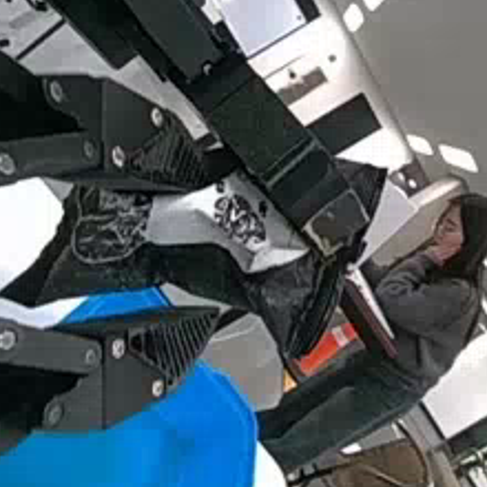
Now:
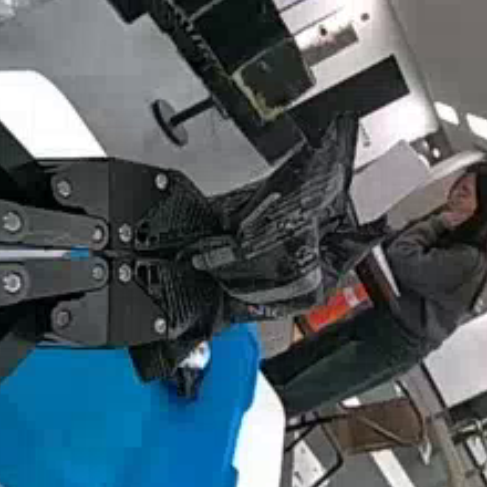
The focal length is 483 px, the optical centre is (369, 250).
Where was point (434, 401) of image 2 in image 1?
[433, 435]
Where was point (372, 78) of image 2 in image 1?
[344, 116]
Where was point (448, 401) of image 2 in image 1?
[446, 433]
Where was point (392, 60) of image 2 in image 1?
[362, 98]
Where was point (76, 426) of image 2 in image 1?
out of view
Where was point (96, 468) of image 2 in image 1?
out of view
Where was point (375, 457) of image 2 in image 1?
out of view
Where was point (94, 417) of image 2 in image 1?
out of view
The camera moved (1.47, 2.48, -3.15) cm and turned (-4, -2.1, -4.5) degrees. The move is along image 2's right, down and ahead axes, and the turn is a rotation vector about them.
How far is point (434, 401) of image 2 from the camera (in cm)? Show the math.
In image 1: (433, 435)
Lens distortion: small
Corrected for the turn = (433, 435) rotated by (4, 2.1, 4.5) degrees = (436, 403)
Parallax in x = 436 - 434 = 2 px, too small to triangulate
Depth by eye ≈ 827.3 cm
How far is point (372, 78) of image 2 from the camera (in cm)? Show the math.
In image 1: (344, 116)
Lens distortion: small
Corrected for the turn = (344, 116) rotated by (4, 2.1, 4.5) degrees = (374, 78)
Parallax in x = 374 - 372 = 2 px, too small to triangulate
Depth by eye ≈ 689.6 cm
